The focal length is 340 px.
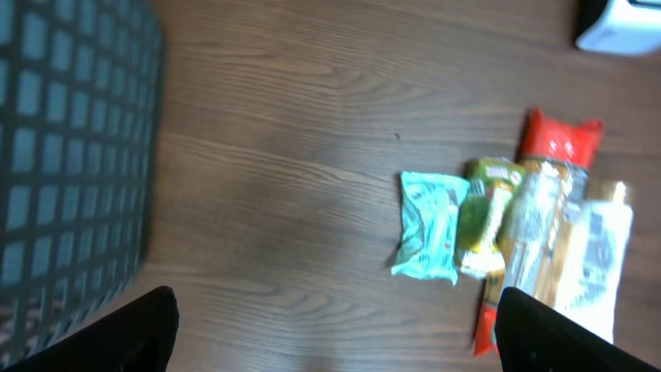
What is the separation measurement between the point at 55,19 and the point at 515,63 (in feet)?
1.524

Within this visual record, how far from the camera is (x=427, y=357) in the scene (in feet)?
1.376

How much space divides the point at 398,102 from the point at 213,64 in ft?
0.782

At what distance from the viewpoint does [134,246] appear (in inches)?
14.55

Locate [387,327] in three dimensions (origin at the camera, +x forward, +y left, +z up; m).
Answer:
(0.420, -0.070, -0.175)

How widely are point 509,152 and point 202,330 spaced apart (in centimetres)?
44.7

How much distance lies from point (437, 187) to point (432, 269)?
0.311 ft

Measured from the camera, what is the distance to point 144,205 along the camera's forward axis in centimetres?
42.1

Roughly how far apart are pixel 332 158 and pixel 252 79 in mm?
142

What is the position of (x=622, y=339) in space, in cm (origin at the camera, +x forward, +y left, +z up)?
(41.8, -36.5, -19.1)

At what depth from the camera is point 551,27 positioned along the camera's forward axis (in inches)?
16.57

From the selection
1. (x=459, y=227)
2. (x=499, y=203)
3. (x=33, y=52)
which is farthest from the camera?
(x=459, y=227)

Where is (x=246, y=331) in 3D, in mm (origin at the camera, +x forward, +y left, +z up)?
(421, 108, -181)

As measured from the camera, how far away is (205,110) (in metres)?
0.422

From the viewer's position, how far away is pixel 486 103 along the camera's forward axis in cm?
42.1

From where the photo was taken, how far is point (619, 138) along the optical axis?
1.376 feet

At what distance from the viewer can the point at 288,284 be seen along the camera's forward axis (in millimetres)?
421

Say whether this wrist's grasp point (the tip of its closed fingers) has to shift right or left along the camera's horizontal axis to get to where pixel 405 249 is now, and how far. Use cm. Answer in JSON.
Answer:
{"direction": "right", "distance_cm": 8.8}

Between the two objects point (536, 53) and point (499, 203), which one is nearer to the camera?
point (499, 203)

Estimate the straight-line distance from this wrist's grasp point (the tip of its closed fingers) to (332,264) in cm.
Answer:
33.1

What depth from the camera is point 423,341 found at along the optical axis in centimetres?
42.0

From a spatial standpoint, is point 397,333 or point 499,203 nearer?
point 499,203

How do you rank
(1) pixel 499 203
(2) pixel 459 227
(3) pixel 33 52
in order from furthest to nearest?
(2) pixel 459 227 > (1) pixel 499 203 > (3) pixel 33 52

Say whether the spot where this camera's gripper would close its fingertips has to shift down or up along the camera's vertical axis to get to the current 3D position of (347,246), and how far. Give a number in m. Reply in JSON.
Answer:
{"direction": "down", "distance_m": 0.040}

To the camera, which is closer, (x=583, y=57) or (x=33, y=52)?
(x=33, y=52)

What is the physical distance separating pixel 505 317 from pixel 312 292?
35.4cm

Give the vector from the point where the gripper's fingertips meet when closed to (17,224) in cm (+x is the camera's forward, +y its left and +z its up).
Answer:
(11.2, 19.6, 1.0)
